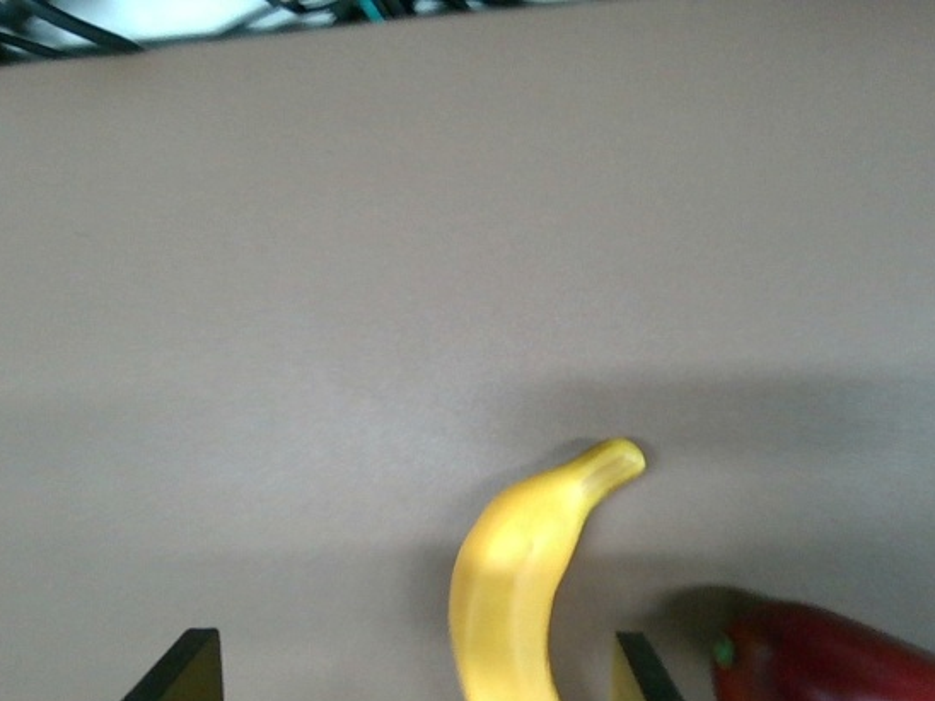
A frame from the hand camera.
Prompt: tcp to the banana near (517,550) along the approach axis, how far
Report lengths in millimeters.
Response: 64 millimeters.

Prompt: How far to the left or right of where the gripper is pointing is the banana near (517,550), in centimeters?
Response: 3.1 centimeters right.

